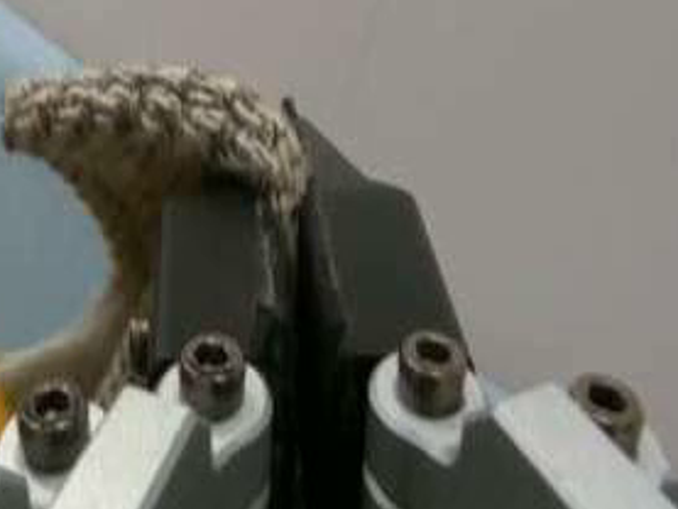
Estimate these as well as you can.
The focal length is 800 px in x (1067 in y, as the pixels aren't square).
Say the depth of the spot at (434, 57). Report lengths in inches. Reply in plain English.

The spot at (434, 57) sits 28.9 inches from the camera.

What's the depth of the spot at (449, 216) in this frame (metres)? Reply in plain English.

The spot at (449, 216) is at a depth of 0.737 metres.

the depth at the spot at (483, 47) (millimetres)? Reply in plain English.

The z-distance from the camera to the spot at (483, 47) is 717 millimetres.

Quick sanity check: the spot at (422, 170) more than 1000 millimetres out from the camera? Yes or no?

No

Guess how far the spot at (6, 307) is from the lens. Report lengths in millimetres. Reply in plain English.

The depth of the spot at (6, 307) is 790 millimetres.

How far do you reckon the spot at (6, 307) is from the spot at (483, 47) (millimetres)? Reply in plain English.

The 3D distance between the spot at (6, 307) and the spot at (483, 47) comes to 506 millimetres.

